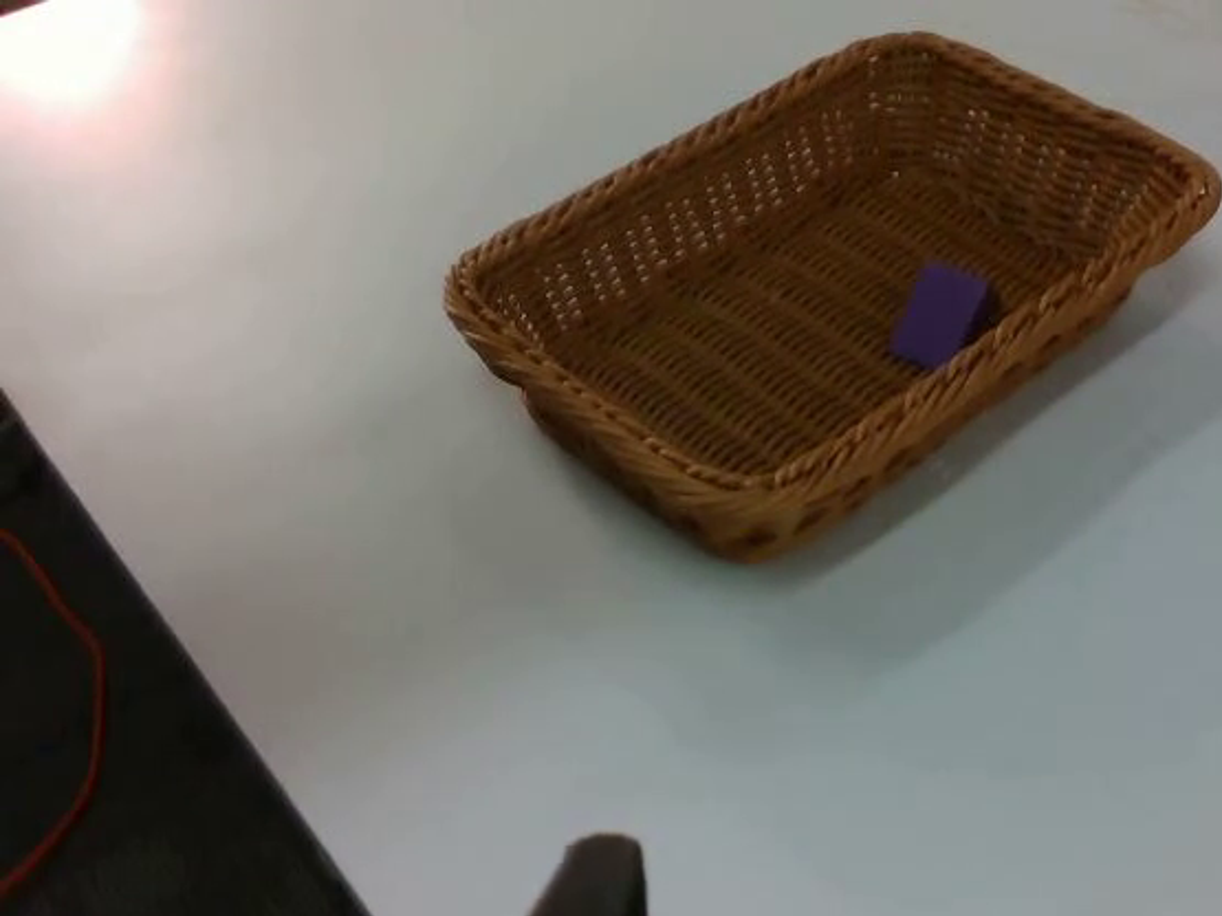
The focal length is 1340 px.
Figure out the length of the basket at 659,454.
That's around 27.7 cm.
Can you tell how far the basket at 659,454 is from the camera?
46.4 cm.
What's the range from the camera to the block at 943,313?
Maybe 55.9 cm.
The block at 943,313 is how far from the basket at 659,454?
Estimated: 16.3 cm.
